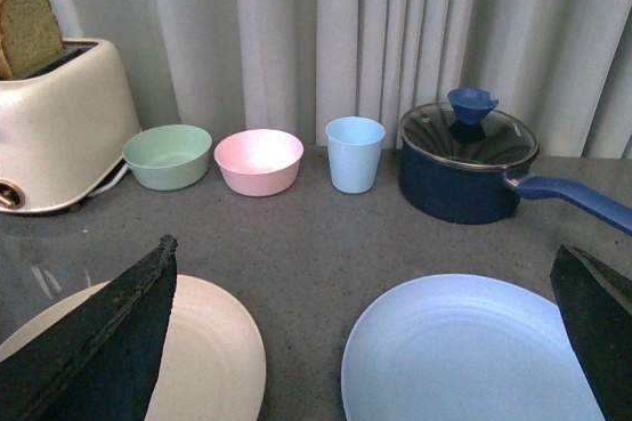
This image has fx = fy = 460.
- distance, fingertips to the cream plate at column 212, row 373 (mm): 312
